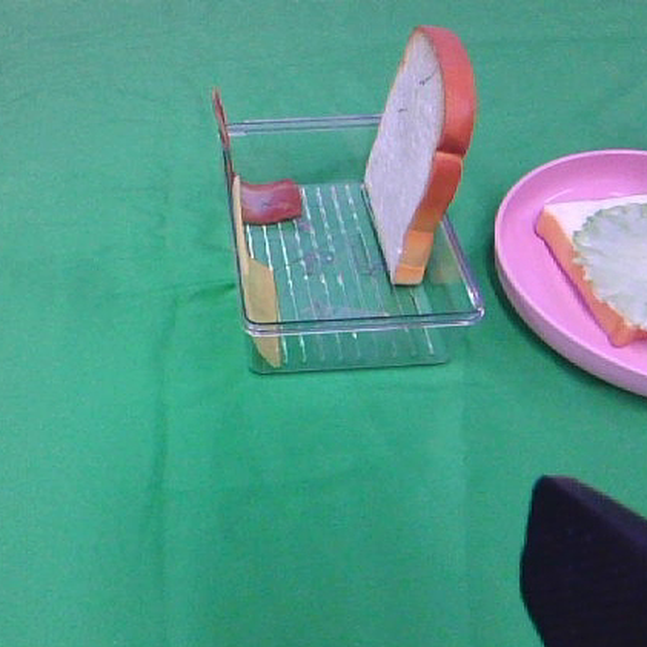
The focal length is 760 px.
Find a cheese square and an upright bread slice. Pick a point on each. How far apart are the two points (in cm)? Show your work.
Cheese square: pixel (263, 301), depth ≈ 46.8 cm
Upright bread slice: pixel (423, 145), depth ≈ 43.1 cm
Gap in the image plane ≈ 12.4 cm
Depth gap = 46.8 − 43.1 = 3.7 cm
Straight-line distance = √(gap in the image plane² + depth gap²) = √(12.4² + 3.7²) = 12.9 cm
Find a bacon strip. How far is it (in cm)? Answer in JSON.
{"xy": [269, 200], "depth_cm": 52.8}
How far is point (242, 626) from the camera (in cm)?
35.2
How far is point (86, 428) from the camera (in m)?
0.421
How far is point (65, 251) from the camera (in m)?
0.512
